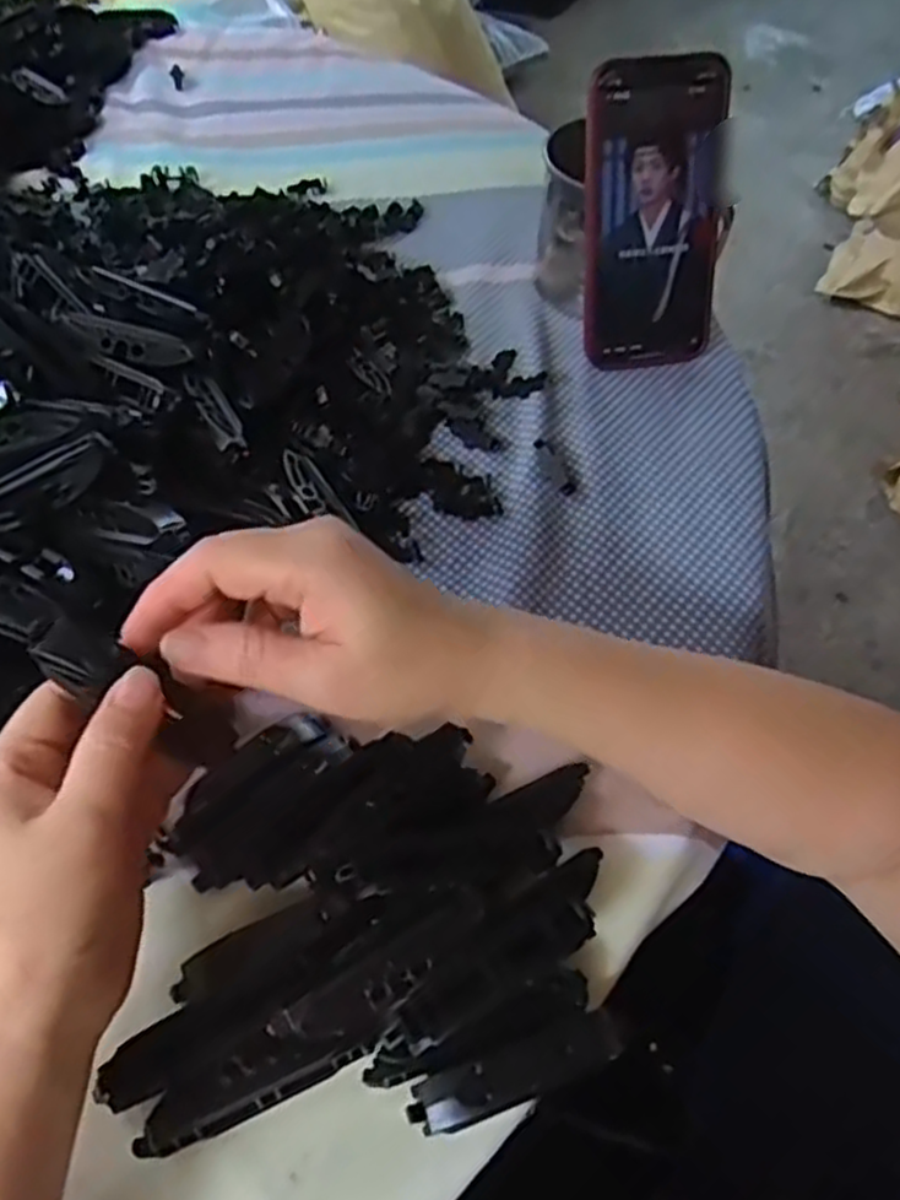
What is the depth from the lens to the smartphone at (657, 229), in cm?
49.6
